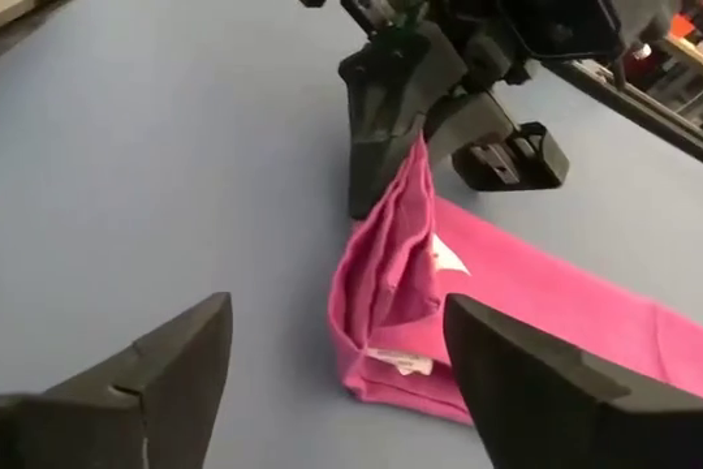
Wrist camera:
Input: How far away does the ridge located at (406, 209) sit from the point where this was shot? In centimeters, please. A rough figure will do. Number only.
Output: 17
Input: The ridge located at (406, 209) - right of the hand or not?
Output: yes
